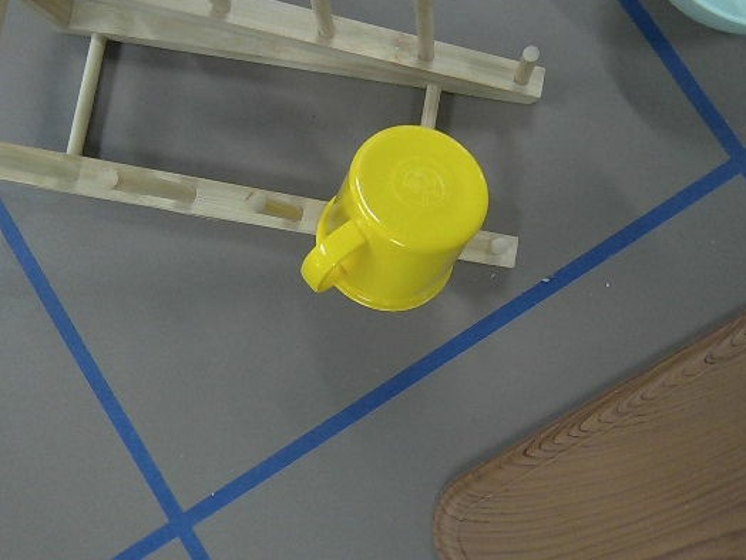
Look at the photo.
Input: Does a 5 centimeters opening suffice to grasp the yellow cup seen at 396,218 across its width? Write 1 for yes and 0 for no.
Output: 0
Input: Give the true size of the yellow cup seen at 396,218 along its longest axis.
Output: Around 9.6 centimeters, longest side.
